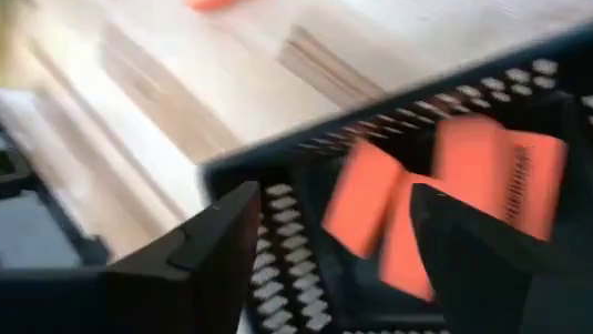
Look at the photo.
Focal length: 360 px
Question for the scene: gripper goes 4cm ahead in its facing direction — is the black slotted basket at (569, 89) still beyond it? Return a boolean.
false
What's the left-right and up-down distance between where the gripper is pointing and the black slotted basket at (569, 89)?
You'd go 8.1cm to the right and 2.8cm up.
